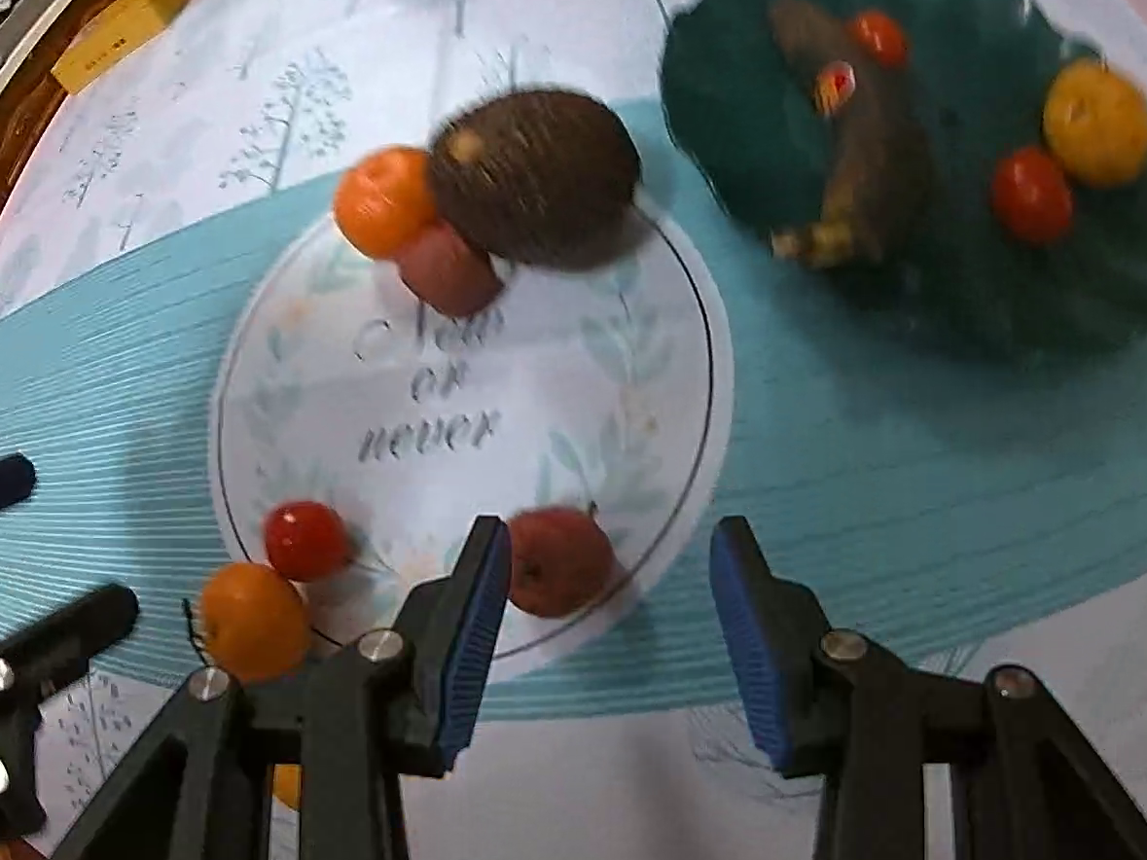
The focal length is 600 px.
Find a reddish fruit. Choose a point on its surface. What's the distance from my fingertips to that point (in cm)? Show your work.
Where the fingertips would meet: at (614, 539), depth ≈ 12.9 cm
Reddish fruit: at (447, 271), depth ≈ 18.2 cm
Ahead = object depth - fingertip depth = 18.2 - 12.9 = 5.3 cm
Right of the fingertips ≈ -5.3 cm
Down from the fingertips ≈ -7.0 cm
Total distance = √(ahead² + right² + down²) = √(5.3² + (-5.3)² + (-7.0)²) = 10.3 cm
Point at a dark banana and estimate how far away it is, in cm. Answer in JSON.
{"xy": [875, 163], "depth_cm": 16.1}
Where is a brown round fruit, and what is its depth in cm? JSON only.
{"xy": [533, 174], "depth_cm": 15.4}
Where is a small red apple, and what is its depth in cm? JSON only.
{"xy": [557, 561], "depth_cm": 14.3}
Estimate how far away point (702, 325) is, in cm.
19.0
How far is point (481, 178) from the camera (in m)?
0.151
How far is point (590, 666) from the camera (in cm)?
15.4
